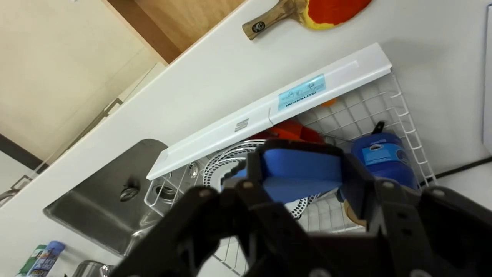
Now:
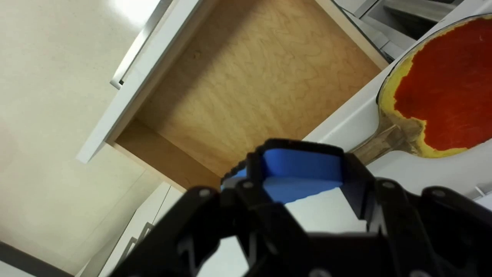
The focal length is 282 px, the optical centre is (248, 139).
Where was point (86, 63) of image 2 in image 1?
out of view
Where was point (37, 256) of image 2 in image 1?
[9, 137]
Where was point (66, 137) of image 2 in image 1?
[46, 20]
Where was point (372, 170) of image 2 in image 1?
[276, 35]
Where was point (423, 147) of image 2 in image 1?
[307, 19]
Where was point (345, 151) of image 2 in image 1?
[259, 15]
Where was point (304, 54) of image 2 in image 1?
out of view
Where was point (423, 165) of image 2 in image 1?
[309, 36]
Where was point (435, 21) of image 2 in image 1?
out of view
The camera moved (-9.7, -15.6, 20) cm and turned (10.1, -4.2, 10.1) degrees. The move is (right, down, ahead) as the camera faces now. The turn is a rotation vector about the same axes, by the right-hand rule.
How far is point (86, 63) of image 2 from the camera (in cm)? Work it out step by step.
In image 1: out of view, so can't triangulate
Depth by eye ≈ 122.7 cm
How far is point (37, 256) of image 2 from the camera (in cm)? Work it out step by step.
In image 1: (9, 137)
Lens distortion: small
Without the rotation = (9, 137) rotated by (-10.1, 4.2, -10.1) degrees = (44, 225)
Disparity in y = 225 - 256 = -31 px
Pixels from centre = 225 - 139 = 86 px
Depth = (focal length × move down - pixels from centre × move ahead) / disparity = (282 × (-15.6) - 86 × 20) / (-31) = (-4399.2 - 1720) / (-31) = -6119.2 / (-31) = 197.4 cm
